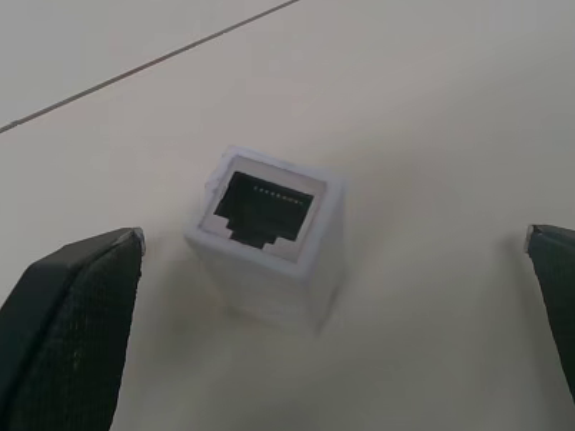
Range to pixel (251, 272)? Estimated at 9.1 centimetres.
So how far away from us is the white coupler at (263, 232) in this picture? 9.5 centimetres or so.
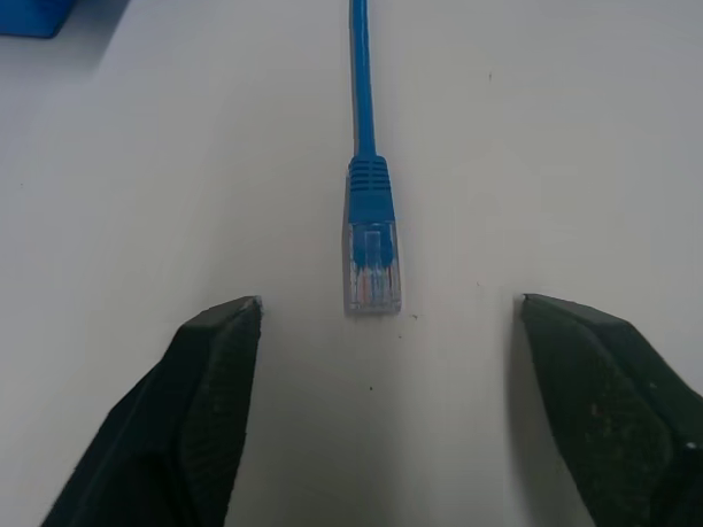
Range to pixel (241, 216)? Estimated at 11.4 centimetres.
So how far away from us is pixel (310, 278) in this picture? 10.7 centimetres or so.
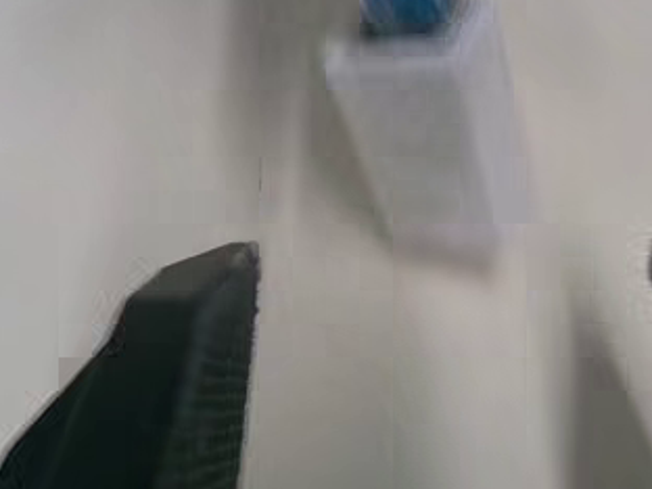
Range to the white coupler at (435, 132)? Estimated at 10.1 centimetres.
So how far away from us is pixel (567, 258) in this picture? 12.0 centimetres or so.
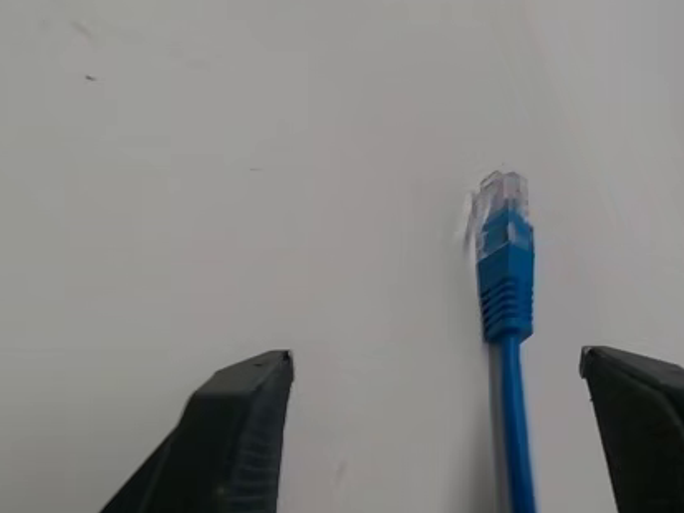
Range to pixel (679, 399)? Estimated at 7.1 centimetres.
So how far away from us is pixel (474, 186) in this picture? 16.6 centimetres or so.
